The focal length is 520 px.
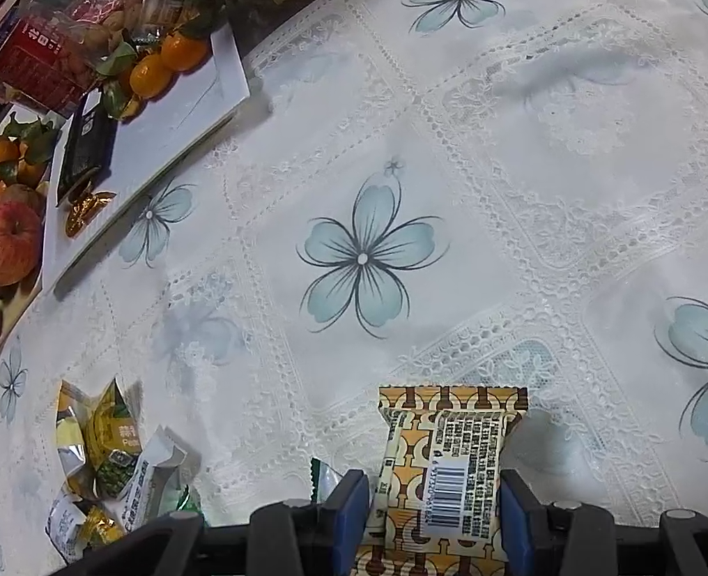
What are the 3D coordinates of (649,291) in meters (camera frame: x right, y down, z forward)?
(0.113, -0.001, 0.179)

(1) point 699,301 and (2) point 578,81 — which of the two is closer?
(1) point 699,301

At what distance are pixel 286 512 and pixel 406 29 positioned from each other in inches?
11.27

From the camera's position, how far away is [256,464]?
0.805 feet

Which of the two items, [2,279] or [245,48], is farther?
[2,279]

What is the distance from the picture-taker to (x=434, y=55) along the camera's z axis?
0.896 ft

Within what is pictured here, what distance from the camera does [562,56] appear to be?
0.764 ft

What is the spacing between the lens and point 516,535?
0.097 m

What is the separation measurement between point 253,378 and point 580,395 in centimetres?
16.1

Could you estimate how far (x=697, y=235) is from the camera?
175 millimetres

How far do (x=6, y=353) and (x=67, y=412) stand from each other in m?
0.229

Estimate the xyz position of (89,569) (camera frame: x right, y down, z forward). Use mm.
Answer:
(-45, 42, 67)

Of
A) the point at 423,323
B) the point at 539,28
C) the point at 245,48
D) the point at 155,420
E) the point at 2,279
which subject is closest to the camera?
the point at 423,323

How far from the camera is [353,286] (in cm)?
24.9

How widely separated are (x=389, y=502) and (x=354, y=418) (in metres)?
0.094

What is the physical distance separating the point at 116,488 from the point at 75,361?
12.0cm

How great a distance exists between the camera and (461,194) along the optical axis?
0.235m

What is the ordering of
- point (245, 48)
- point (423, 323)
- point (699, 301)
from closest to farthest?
point (699, 301)
point (423, 323)
point (245, 48)

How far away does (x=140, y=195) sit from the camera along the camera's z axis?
377 millimetres

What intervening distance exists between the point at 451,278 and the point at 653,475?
0.386ft

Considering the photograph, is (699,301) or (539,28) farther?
(539,28)

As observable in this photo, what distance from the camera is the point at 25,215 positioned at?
42.8cm

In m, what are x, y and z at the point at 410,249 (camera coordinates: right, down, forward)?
(0.026, -0.018, 0.240)
